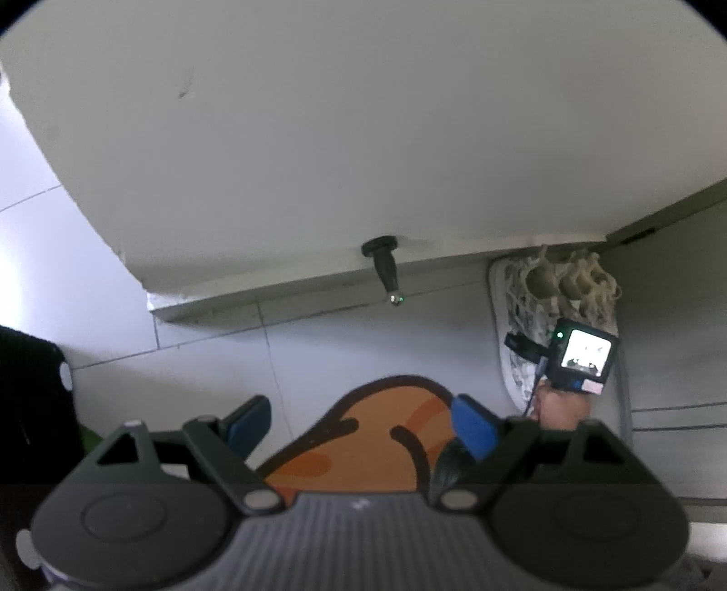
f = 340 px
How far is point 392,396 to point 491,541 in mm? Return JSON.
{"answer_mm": 420}
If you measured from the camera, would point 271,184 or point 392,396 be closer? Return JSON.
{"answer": "point 271,184"}
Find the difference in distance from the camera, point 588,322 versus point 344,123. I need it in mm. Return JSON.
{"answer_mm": 348}
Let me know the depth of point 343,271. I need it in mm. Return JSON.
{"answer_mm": 381}
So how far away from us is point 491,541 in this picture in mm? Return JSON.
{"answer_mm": 45}
